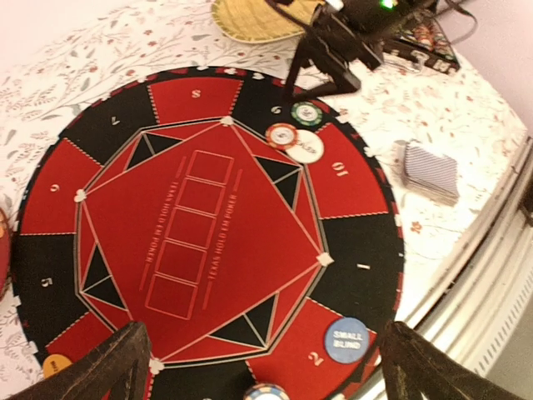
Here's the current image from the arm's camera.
How much do the fingers need to go left or right to get in line with the blue button at (346,335)? Tell me briefly. Probably 8.2 cm to the right.
Depth estimate for the blue button at (346,335), please. Tell me briefly. Somewhere near 25.6 cm.
